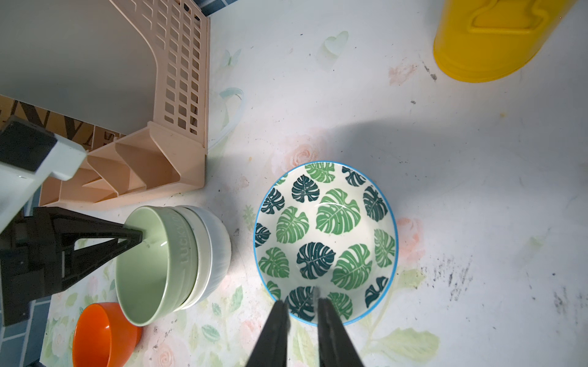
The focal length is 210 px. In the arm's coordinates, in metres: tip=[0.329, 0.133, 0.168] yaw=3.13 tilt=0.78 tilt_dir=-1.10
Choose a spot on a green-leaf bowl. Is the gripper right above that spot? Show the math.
Green-leaf bowl: pixel (325, 236)
Going straight down, the gripper lands at: (347, 271)
Offset right in the image ≈ -0.024 m
Offset up in the image ≈ 0.031 m
Image right, in the arm's axes = (cos(yaw), sin(yaw)) = (cos(3.13), sin(3.13)) = (-1.000, 0.012)
Image up, in the arm's axes = (-sin(yaw), cos(yaw)) = (-0.012, -1.000)
Move = offset right × image right + offset up × image up = -0.024 × (-1.000, 0.012) + 0.031 × (-0.012, -1.000) = (0.024, -0.031) m
Goal = tip + move = (0.329, 0.133) + (0.024, -0.031) = (0.353, 0.102) m
Distance to move = √(0.024² + (-0.031)²) = 0.039 m
Lined up (within 0.02 m)? 0.039 ≥ 0.02, so no
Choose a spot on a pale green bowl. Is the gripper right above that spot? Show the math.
Pale green bowl: pixel (158, 266)
Going straight down, the gripper lands at: (347, 271)
Offset right in the image ≈ -0.238 m
Offset up in the image ≈ -0.007 m, after correcting for the viewing angle (in raw pixels, the point is above the landing spot)
Image right, in the arm's axes = (cos(yaw), sin(yaw)) = (cos(3.13), sin(3.13)) = (-1.000, 0.012)
Image up, in the arm's axes = (-sin(yaw), cos(yaw)) = (-0.012, -1.000)
Move = offset right × image right + offset up × image up = -0.238 × (-1.000, 0.012) + (-0.007) × (-0.012, -1.000) = (0.238, 0.004) m
Goal = tip + move = (0.329, 0.133) + (0.238, 0.004) = (0.567, 0.137) m
Distance to move = √(0.238² + 0.004²) = 0.238 m
Lined up (within 0.02 m)? 0.238 ≥ 0.02, so no
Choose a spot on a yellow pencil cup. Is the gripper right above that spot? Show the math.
Yellow pencil cup: pixel (493, 35)
Going straight down, the gripper lands at: (347, 271)
Offset right in the image ≈ 0.127 m
Offset up in the image ≈ 0.181 m
Image right, in the arm's axes = (cos(yaw), sin(yaw)) = (cos(3.13), sin(3.13)) = (-1.000, 0.012)
Image up, in the arm's axes = (-sin(yaw), cos(yaw)) = (-0.012, -1.000)
Move = offset right × image right + offset up × image up = 0.127 × (-1.000, 0.012) + 0.181 × (-0.012, -1.000) = (-0.129, -0.179) m
Goal = tip + move = (0.329, 0.133) + (-0.129, -0.179) = (0.200, -0.046) m
Distance to move = √((-0.129)² + (-0.179)²) = 0.221 m
Lined up (within 0.02 m)? 0.221 ≥ 0.02, so no
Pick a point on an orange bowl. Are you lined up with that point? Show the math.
Orange bowl: pixel (115, 337)
Going straight down, the gripper lands at: (347, 271)
Offset right in the image ≈ -0.343 m
Offset up in the image ≈ -0.108 m
Image right, in the arm's axes = (cos(yaw), sin(yaw)) = (cos(3.13), sin(3.13)) = (-1.000, 0.012)
Image up, in the arm's axes = (-sin(yaw), cos(yaw)) = (-0.012, -1.000)
Move = offset right × image right + offset up × image up = -0.343 × (-1.000, 0.012) + (-0.108) × (-0.012, -1.000) = (0.344, 0.104) m
Goal = tip + move = (0.329, 0.133) + (0.344, 0.104) = (0.673, 0.237) m
Distance to move = √(0.344² + 0.104²) = 0.359 m
Lined up (within 0.02 m)? 0.359 ≥ 0.02, so no
